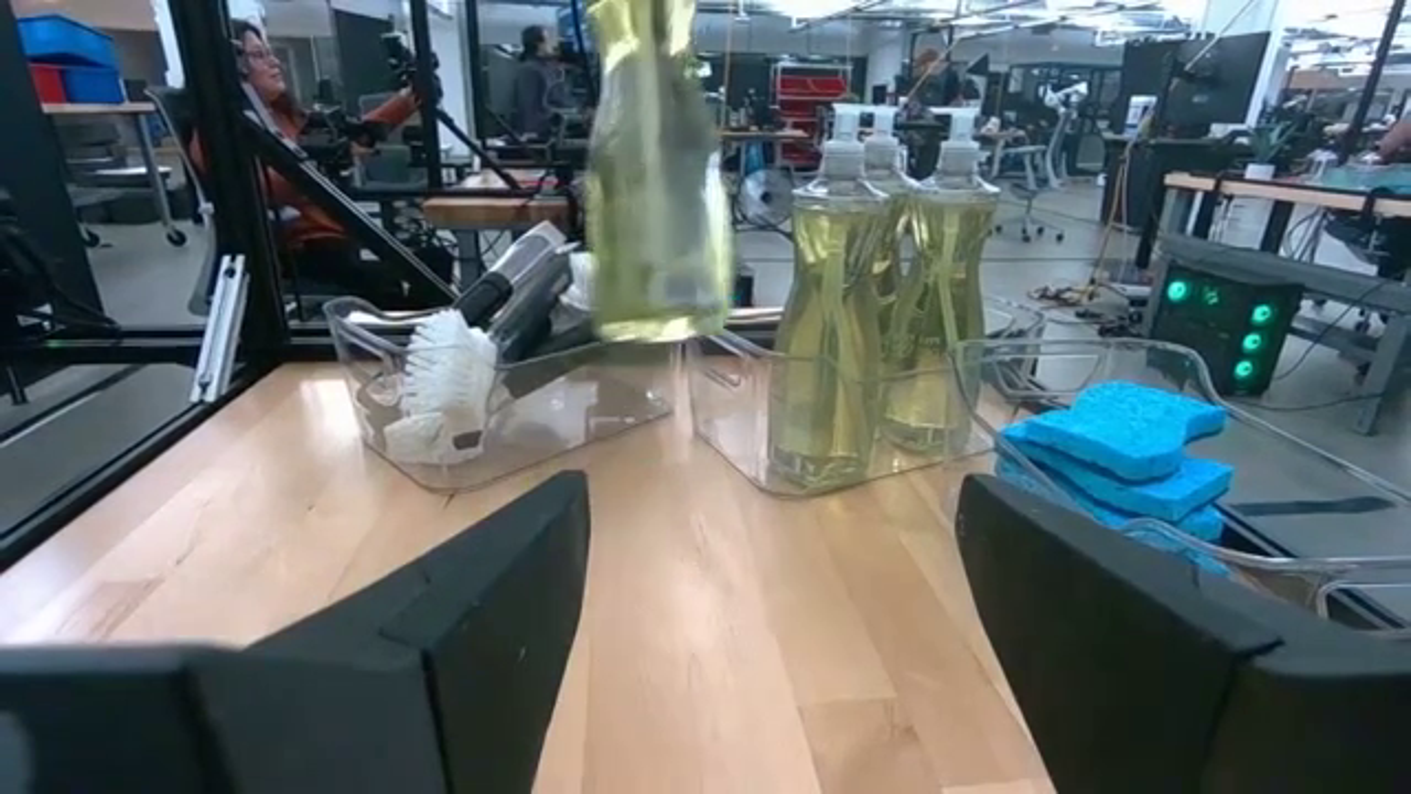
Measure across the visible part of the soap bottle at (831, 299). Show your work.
Real size: about 26.1 cm
Edges: (817, 489), (847, 106)
Apparent size = sqrt((847 - 817)^2 + (489 - 106)^2) = 384 px
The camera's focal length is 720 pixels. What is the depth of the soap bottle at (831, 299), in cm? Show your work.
Distance from the camera = focal length * real size / apparent size = 720 * 26.1 / 384 = 48.9 cm
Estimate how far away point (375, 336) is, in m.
0.492
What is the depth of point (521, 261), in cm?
55.6
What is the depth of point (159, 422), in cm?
61.3
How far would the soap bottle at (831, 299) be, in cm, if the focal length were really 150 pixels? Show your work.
Distance from the camera = focal length * real size / apparent size = 150 * 26.1 / 384 = 10.2 cm
